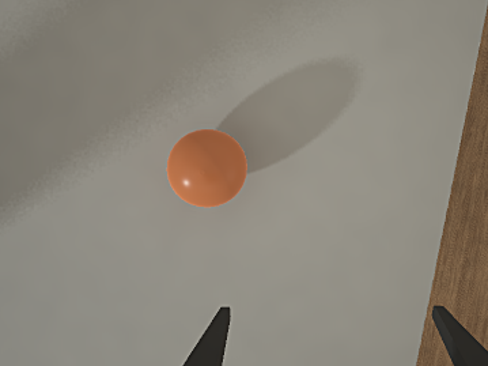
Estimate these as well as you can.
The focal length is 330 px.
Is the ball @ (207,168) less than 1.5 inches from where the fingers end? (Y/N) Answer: N
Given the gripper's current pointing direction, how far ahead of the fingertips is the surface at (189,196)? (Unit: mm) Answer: Approximately 60 millimeters.
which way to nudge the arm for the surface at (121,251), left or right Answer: Confirmed: left.
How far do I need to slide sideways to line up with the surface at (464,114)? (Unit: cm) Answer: Something like 10.1 centimeters to the right.
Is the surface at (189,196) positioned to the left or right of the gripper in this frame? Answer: That's left.
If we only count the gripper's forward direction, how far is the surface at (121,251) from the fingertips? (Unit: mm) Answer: Around 78 millimeters forward.
